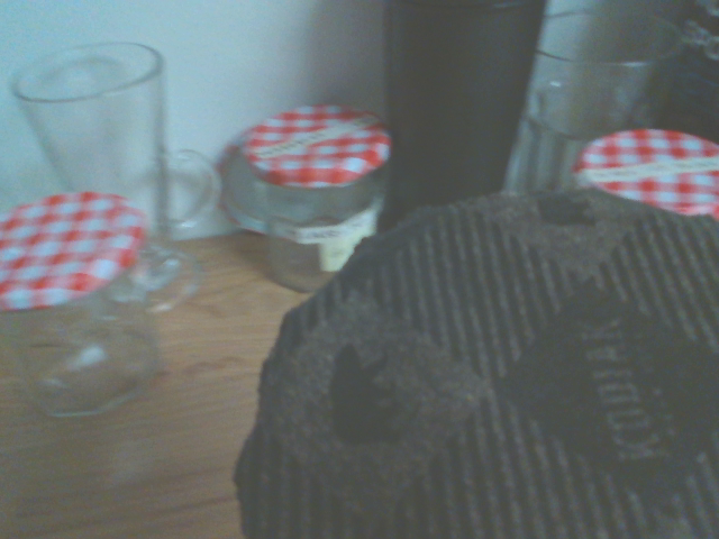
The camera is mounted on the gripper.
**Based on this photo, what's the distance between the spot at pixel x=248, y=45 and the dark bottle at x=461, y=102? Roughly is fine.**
6 inches.

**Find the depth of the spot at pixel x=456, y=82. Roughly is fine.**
14 inches.

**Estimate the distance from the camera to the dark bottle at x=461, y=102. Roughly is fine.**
14 inches.

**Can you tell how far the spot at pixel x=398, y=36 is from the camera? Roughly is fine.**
14 inches.

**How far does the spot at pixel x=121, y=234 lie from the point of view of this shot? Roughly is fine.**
12 inches.

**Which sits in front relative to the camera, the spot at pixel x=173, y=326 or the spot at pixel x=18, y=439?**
The spot at pixel x=18, y=439.

